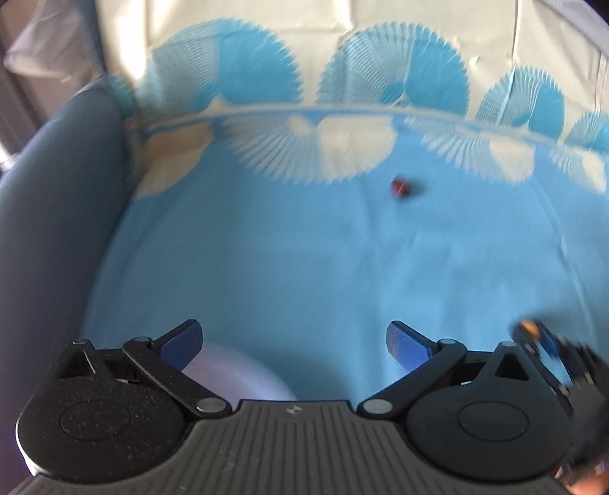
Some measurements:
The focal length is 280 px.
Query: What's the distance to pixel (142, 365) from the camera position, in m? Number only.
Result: 0.074
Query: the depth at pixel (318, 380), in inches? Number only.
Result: 9.2
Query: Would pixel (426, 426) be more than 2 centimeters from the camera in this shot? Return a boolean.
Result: true
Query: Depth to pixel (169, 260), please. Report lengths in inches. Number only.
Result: 12.4
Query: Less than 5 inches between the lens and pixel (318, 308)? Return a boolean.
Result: false
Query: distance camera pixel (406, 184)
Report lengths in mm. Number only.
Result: 327
